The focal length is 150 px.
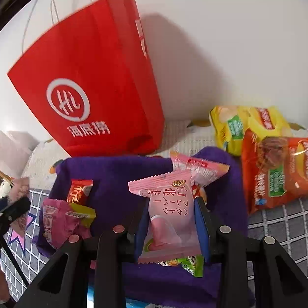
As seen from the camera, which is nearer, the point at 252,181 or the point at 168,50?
the point at 252,181

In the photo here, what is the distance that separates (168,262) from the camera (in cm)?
13.6

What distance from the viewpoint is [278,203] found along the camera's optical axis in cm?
15.3

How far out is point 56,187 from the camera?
10.28 inches

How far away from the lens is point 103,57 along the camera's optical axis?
0.141 m

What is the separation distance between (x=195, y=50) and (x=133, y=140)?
200mm

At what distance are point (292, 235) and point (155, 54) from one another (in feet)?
1.272

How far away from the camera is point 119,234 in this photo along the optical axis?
72mm

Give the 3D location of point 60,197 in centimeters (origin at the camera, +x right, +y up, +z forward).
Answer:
(-19.7, -8.6, 25.9)

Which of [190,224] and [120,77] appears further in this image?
[120,77]

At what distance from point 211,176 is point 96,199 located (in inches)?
7.81

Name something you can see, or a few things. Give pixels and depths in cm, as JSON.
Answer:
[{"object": "pink wafer packet", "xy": [168, 216], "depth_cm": 10.2}]

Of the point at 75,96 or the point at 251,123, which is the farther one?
the point at 251,123

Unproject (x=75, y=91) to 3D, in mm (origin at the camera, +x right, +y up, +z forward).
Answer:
(-112, 88, 178)

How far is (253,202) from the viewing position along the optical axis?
0.162 m

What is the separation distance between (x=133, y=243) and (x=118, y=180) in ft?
0.639

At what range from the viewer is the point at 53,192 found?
25.3cm

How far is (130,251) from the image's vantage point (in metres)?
0.065
